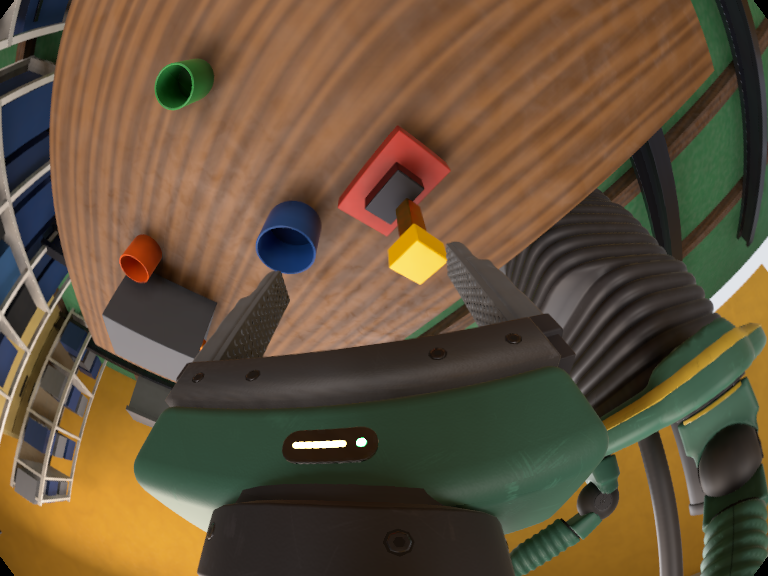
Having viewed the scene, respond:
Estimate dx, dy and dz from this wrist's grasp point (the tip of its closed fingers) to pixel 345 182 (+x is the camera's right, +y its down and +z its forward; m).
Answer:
(-0.042, -0.142, 0.200)

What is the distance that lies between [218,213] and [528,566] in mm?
950

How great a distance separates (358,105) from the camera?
304 millimetres

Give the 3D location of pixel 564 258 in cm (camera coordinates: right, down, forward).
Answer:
(36.2, -5.9, 48.5)

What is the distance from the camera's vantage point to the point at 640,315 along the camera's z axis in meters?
0.348

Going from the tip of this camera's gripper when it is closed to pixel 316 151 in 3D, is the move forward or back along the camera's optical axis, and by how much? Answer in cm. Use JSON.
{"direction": "forward", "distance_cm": 16.2}

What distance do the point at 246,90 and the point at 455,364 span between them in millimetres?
391

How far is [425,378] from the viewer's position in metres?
0.062

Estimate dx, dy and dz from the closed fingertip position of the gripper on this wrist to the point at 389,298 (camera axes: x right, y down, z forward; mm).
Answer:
(24, 31, 390)

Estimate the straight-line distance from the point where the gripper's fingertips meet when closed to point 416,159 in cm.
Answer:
22.1

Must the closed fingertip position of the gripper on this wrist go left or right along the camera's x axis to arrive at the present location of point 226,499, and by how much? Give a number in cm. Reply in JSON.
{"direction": "left", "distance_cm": 1.7}

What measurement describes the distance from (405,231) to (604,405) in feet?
1.656

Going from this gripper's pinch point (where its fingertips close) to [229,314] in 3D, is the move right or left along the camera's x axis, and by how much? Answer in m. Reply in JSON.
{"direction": "left", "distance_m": 0.067}

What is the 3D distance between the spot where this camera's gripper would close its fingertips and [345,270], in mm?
333

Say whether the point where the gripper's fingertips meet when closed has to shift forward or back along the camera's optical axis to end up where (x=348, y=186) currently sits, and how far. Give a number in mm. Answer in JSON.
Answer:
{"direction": "forward", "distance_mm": 199}

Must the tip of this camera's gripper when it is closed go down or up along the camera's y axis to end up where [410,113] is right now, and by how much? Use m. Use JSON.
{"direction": "up", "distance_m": 0.214}

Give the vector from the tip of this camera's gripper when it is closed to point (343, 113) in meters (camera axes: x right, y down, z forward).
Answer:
(-0.039, -0.212, 0.125)

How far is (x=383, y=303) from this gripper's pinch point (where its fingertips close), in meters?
0.403

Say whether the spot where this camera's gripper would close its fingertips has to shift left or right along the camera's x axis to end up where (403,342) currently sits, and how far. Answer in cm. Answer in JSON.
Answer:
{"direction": "right", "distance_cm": 1.8}

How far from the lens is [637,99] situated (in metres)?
0.249
